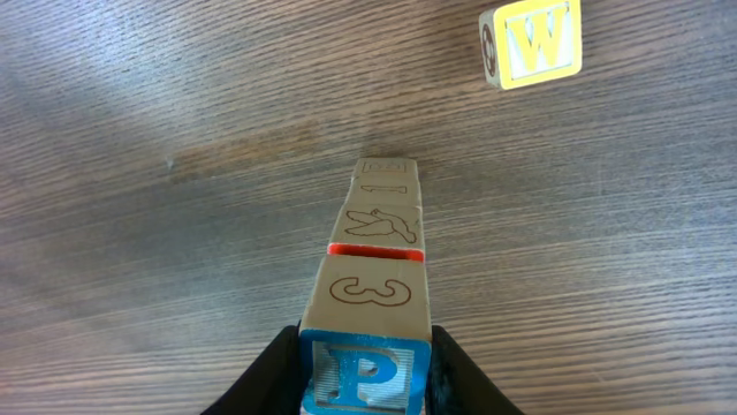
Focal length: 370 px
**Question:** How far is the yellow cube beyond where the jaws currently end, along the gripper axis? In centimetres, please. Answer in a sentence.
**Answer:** Only counting the approach direction, the yellow cube is forward of the fingertip plane by 8.1 centimeters.

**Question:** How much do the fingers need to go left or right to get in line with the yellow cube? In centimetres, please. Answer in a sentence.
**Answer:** The lateral offset of the yellow cube from the gripper fingertips is 6.0 centimeters right.

